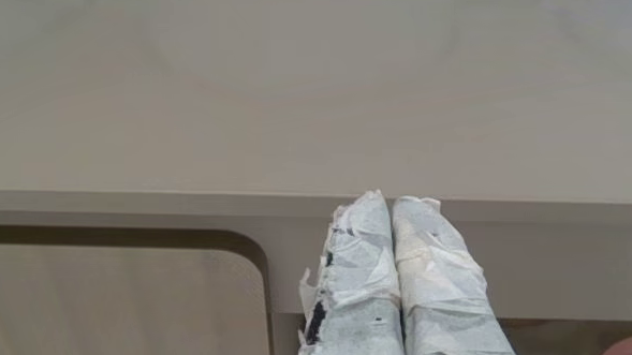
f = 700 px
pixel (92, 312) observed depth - 41.3 cm
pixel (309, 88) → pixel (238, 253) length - 11.7 cm
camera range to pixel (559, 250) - 37.2 cm
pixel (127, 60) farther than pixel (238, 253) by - 8.8 cm
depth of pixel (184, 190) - 35.6 cm
